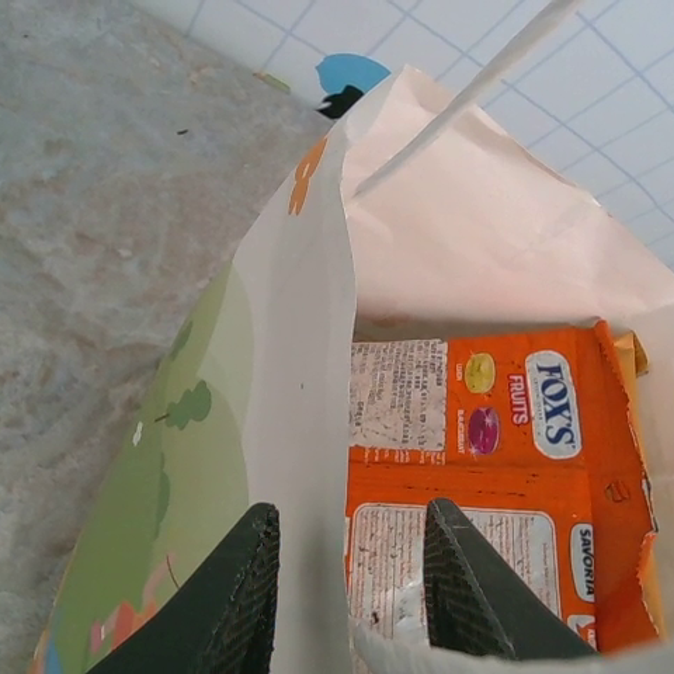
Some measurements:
Which half of the frame is the better place to drop a tool that must not touch the part of the bag at 464,239, right or left? -> left
Does dragging the orange packet at 504,424 leftward take it away from the middle of the image? -> no
To slide the orange packet at 504,424 away from the centre of the photo, which side of it should you push on, right or left? -> left
